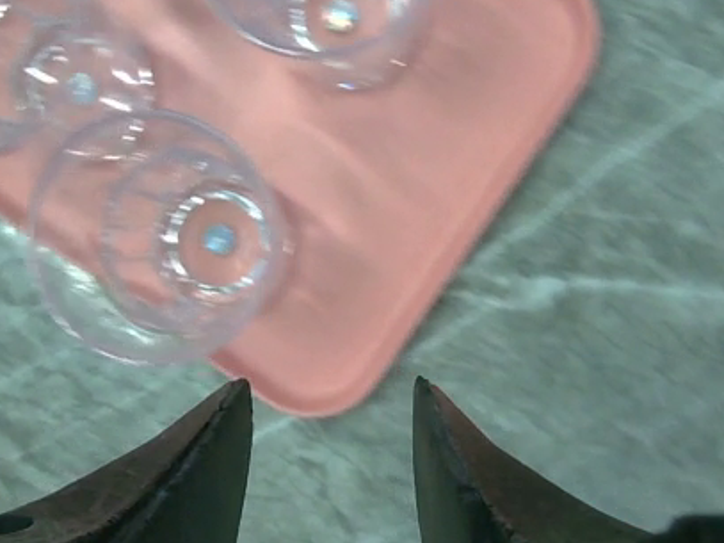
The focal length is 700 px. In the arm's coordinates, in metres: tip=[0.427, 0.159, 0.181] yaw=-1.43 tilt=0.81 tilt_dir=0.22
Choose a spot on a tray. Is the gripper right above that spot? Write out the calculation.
Tray: at (394, 177)
Spot straight below the gripper: (377, 329)
Gap right in the image: about 0.006 m
Gap up in the image: about 0.067 m
Image right, in the arm's axes = (cos(yaw), sin(yaw)) = (cos(-1.43), sin(-1.43)) = (0.140, -0.990)
Image up, in the arm's axes = (-sin(yaw), cos(yaw)) = (0.990, 0.140)
Move = gap right * image right + gap up * image up = 0.006 * (0.140, -0.990) + 0.067 * (0.990, 0.140) = (0.067, 0.003) m
Target = tip + move = (0.427, 0.159) + (0.067, 0.003) = (0.494, 0.162) m
Distance to move = sqrt(0.067^2 + 0.003^2) = 0.067 m
Lined up (within 0.02 m)? 0.067 >= 0.02, so no
